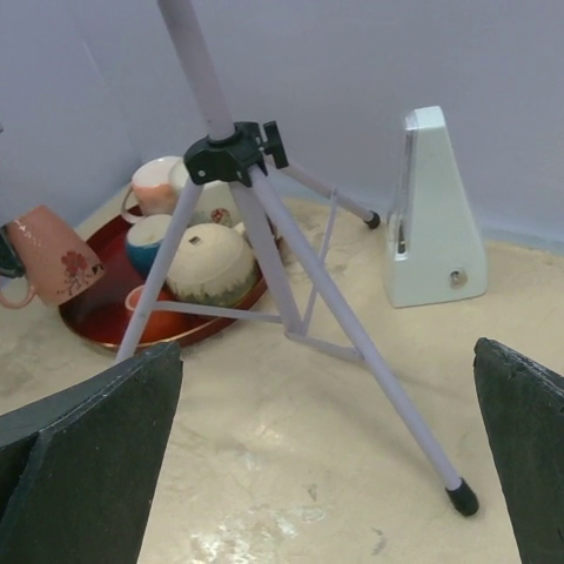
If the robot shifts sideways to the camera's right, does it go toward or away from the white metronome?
toward
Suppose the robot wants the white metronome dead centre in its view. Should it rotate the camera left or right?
right
